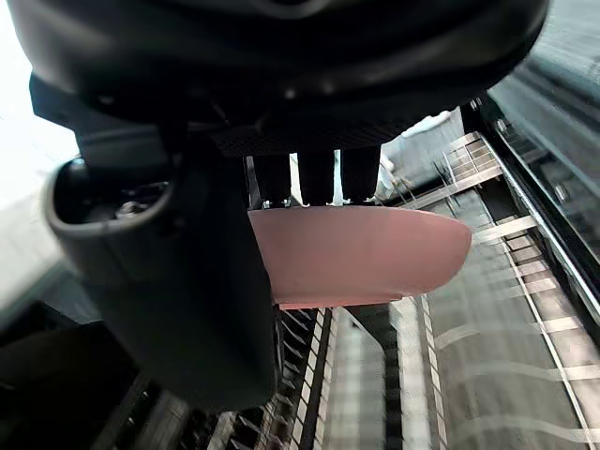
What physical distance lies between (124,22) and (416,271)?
97 mm

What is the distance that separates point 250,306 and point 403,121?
0.052 metres

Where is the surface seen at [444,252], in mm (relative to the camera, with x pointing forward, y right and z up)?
(99, 48, -8)

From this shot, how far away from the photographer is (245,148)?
2.57 inches

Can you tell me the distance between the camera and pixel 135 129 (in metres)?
0.047

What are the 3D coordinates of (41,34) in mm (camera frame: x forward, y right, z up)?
(39, -37, 28)

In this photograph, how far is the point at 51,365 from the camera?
202mm

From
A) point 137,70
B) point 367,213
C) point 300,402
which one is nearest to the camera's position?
point 137,70

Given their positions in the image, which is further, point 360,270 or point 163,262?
point 360,270

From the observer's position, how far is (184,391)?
0.216ft

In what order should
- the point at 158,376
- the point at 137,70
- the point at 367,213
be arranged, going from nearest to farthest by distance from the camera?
the point at 137,70 → the point at 158,376 → the point at 367,213

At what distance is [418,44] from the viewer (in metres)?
0.044

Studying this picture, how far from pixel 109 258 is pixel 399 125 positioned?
6.1 centimetres

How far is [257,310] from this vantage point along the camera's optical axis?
6.6 centimetres

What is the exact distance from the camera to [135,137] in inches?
1.87

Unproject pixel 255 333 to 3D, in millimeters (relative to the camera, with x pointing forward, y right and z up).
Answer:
(65, -12, -24)

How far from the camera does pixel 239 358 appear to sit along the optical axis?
0.064 m

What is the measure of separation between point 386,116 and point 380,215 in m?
0.038

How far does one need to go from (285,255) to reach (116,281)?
1.92 inches

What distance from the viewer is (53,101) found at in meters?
0.045

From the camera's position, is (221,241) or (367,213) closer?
(221,241)

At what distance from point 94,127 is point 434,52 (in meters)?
0.057

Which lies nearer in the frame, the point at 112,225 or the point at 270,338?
the point at 112,225
